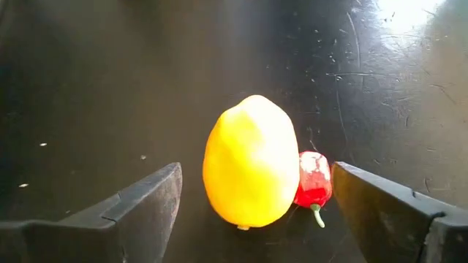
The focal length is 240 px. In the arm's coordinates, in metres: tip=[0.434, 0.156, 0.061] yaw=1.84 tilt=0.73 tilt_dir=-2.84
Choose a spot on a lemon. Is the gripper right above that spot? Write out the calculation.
Lemon: at (251, 162)
Where the gripper would land: (259, 178)
Offset right in the image: about -0.004 m
Offset up in the image: about 0.007 m
Image right, in the arm's axes = (cos(yaw), sin(yaw)) = (cos(1.84), sin(1.84)) = (-0.266, 0.964)
Image up, in the arm's axes = (-sin(yaw), cos(yaw)) = (-0.964, -0.266)
Move = offset right * image right + offset up * image up = -0.004 * (-0.266, 0.964) + 0.007 * (-0.964, -0.266) = (-0.006, -0.006) m
Goal = tip + move = (0.434, 0.156) + (-0.006, -0.006) = (0.428, 0.150) m
Length of the move = sqrt((-0.006)^2 + (-0.006)^2) = 0.008 m
Lined up (within 0.02 m)? 0.008 < 0.02, so yes
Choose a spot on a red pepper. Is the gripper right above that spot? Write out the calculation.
Red pepper: at (313, 180)
Where the gripper would land: (259, 178)
Offset right in the image: about 0.035 m
Offset up in the image: about 0.004 m
Image right, in the arm's axes = (cos(yaw), sin(yaw)) = (cos(1.84), sin(1.84)) = (-0.266, 0.964)
Image up, in the arm's axes = (-sin(yaw), cos(yaw)) = (-0.964, -0.266)
Move = offset right * image right + offset up * image up = 0.035 * (-0.266, 0.964) + 0.004 * (-0.964, -0.266) = (-0.013, 0.033) m
Goal = tip + move = (0.434, 0.156) + (-0.013, 0.033) = (0.421, 0.189) m
Length of the move = sqrt((-0.013)^2 + 0.033^2) = 0.035 m
Lined up (within 0.02 m)? 0.035 >= 0.02, so no
